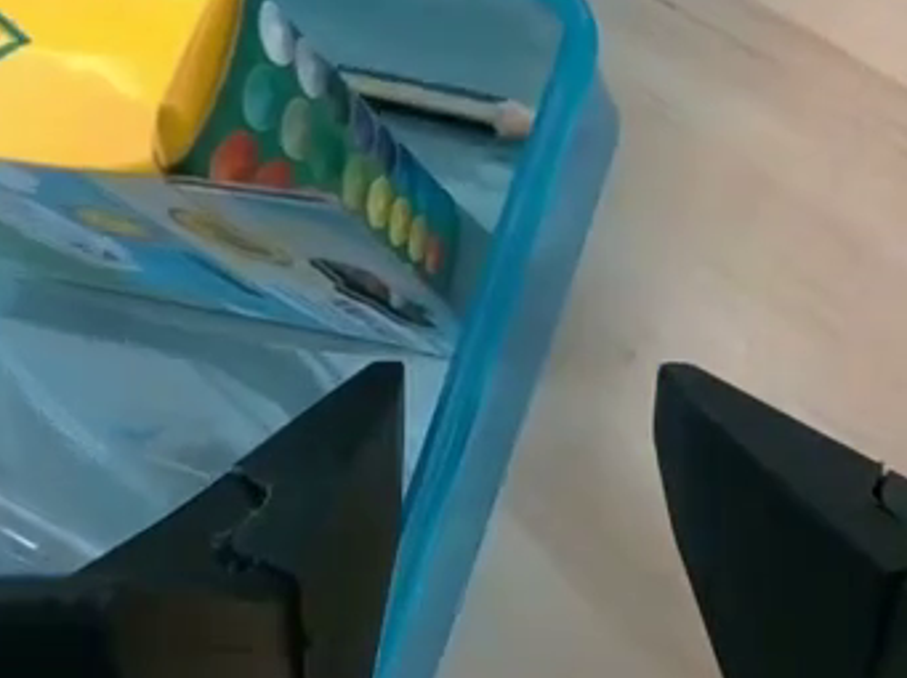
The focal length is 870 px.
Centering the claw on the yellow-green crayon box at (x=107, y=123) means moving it 4.6cm left and 3.7cm up.
